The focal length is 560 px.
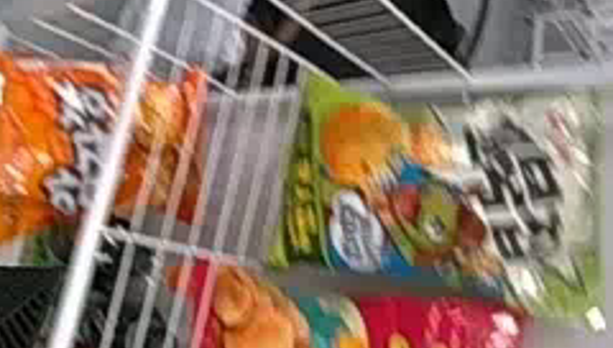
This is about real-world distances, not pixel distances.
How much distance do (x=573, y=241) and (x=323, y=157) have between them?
17.8 cm

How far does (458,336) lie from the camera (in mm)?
390

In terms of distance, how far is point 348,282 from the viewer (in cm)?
42.4

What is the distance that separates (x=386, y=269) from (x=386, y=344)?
0.049m

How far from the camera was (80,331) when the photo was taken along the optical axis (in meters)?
0.495

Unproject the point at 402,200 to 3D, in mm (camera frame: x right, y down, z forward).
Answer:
(66, 18, 400)

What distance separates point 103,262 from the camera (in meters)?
0.523

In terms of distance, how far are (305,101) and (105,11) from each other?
103.6cm

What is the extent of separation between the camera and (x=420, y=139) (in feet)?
1.350

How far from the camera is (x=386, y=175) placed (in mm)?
405

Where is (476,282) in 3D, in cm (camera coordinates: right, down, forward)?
(11.2, 7.2, 39.1)

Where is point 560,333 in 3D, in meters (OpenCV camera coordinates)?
(0.171, 0.107, 0.405)

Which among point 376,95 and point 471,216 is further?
point 376,95

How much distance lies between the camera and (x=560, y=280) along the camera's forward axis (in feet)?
1.280

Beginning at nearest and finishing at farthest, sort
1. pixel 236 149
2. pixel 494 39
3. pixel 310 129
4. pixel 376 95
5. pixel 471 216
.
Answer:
pixel 471 216 < pixel 310 129 < pixel 376 95 < pixel 236 149 < pixel 494 39

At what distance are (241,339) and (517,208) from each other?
0.203m

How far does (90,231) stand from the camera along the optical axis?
325 millimetres

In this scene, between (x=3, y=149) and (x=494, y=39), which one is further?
(x=494, y=39)

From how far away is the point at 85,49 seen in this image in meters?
1.271

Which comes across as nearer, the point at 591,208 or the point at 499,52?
the point at 591,208

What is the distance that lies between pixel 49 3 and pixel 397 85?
32.0 cm

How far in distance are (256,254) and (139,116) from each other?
17.7cm

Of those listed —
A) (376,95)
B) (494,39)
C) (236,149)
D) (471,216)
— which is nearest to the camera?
(471,216)
